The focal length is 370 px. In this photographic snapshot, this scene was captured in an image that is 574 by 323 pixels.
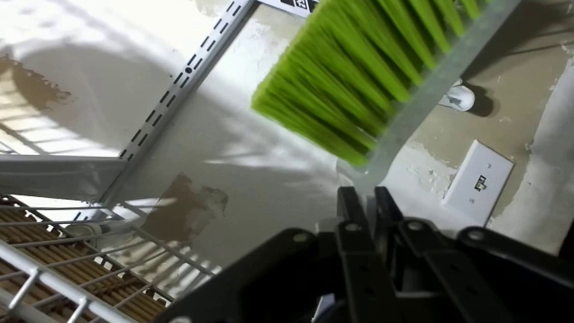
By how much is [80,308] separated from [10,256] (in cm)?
4.1

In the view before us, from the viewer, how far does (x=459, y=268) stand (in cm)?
9.5

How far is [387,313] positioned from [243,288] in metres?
0.037

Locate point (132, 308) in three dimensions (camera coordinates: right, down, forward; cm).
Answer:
(-11.4, 10.9, 27.7)

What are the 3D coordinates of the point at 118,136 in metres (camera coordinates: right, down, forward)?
(-0.230, -0.034, 0.513)

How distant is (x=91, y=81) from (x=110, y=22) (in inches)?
3.61

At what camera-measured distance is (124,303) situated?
10.23 inches

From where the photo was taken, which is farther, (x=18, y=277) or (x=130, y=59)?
(x=130, y=59)

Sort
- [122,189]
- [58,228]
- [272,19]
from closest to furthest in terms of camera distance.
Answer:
[58,228]
[122,189]
[272,19]

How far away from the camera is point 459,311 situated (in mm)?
81

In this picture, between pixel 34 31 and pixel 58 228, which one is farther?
pixel 34 31

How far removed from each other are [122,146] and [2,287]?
332 millimetres

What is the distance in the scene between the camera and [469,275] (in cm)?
9.2

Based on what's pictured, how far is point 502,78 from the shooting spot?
562 millimetres

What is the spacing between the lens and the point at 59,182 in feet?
1.226

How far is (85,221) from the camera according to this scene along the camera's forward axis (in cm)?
39.5

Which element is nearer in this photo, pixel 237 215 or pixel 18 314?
pixel 18 314

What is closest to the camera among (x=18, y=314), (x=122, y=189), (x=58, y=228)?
(x=18, y=314)

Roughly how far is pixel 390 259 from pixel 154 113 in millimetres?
454

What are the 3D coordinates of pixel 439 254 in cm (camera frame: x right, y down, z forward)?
(4.3, 2.6, 10.1)

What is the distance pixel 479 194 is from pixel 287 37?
1.193 ft

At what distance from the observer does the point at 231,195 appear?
51.6 cm

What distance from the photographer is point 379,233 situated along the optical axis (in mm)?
143
